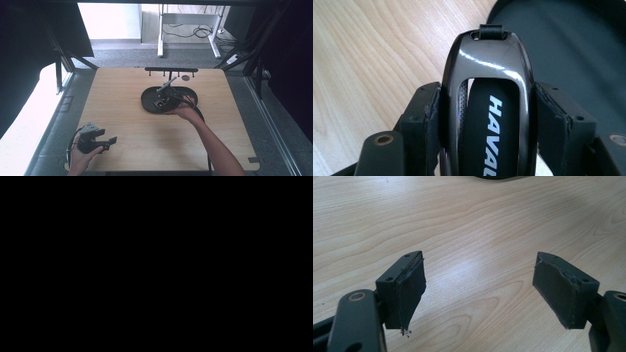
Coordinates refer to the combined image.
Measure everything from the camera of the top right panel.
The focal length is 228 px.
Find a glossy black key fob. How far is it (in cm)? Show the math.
Location: (487, 118)
Opposite edges: (441, 118), (531, 118)
Size in pixels = 531 − 441 = 90 px
Real size ≈ 3.3 cm
Distance from the camera = focal length × real size ÷ size in pixels = 228 × 3.3 ÷ 90 = 8.4 cm
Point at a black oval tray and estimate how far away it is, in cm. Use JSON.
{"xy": [585, 44], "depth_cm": 24.5}
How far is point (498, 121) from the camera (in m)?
0.08
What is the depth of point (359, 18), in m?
0.26
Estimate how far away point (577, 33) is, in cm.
24.9
